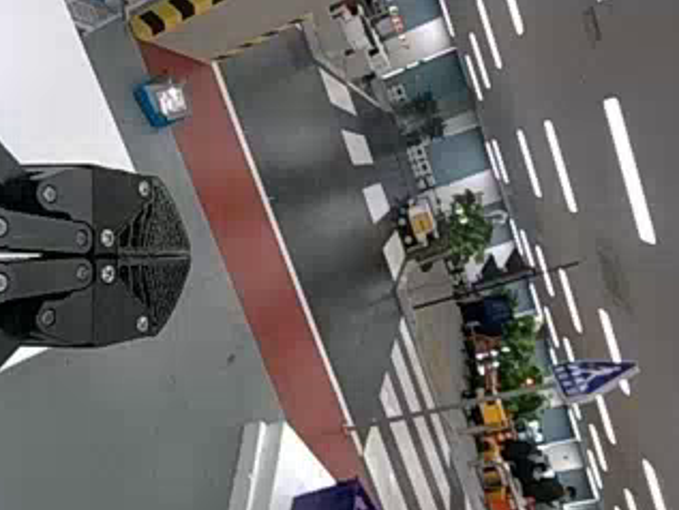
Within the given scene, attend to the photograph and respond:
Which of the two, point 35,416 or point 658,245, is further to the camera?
point 658,245

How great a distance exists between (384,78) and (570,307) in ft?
23.538

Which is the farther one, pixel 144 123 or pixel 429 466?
pixel 429 466

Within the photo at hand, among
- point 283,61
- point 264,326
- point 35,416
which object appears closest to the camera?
point 35,416

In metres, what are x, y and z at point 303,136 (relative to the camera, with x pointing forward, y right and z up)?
(4.935, -0.388, 1.262)

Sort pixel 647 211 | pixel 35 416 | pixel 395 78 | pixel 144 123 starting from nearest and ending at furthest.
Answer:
pixel 35 416 → pixel 144 123 → pixel 647 211 → pixel 395 78

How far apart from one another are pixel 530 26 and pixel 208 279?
5.170m

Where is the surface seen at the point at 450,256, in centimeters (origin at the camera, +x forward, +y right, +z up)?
(903.7, 216.4, -2.1)

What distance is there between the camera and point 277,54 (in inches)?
196.07

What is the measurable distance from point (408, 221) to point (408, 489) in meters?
5.692

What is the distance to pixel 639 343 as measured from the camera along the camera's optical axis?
16.991 ft

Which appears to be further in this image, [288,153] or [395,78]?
[395,78]

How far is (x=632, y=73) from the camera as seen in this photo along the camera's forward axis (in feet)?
10.687

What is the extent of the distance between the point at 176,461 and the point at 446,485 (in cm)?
504.4

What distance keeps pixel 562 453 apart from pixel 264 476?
10.358 meters

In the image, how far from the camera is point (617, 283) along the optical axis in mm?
5326

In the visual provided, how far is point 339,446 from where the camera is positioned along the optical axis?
3361 mm

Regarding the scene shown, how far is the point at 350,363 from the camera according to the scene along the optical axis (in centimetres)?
408.1

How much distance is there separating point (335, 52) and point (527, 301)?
7.521 m

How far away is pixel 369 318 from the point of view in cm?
510.6

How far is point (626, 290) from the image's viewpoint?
16.578 ft

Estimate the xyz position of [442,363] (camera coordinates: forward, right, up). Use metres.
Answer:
(8.404, 1.858, -1.960)

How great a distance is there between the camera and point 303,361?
128.10 inches
